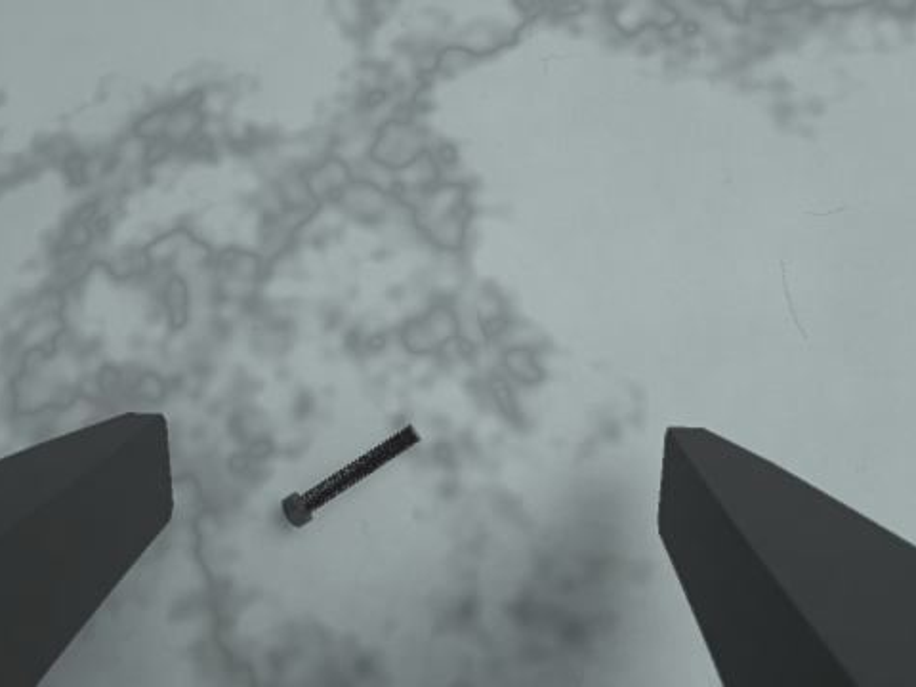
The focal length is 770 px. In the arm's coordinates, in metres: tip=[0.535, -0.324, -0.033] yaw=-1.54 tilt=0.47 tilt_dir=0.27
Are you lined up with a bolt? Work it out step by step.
Bolt: pixel (346, 478)
Where the gripper would land: (441, 475)
Error right in the image ≈ -0.017 m
Error up in the image ≈ 0.000 m
Image right, in the arm's axes = (cos(yaw), sin(yaw)) = (cos(-1.54), sin(-1.54)) = (0.031, -1.000)
Image up, in the arm's axes = (-sin(yaw), cos(yaw)) = (1.000, 0.031)
Move = error right × image right + error up × image up = -0.017 × (0.031, -1.000) + 0.000 × (1.000, 0.031) = (-0.001, 0.017) m
New position = tip + move = (0.535, -0.324) + (-0.001, 0.017) = (0.534, -0.307) m
Distance to move = √((-0.001)² + 0.017²) = 0.017 m
Lined up (within 0.02 m)? 0.017 < 0.02, so yes
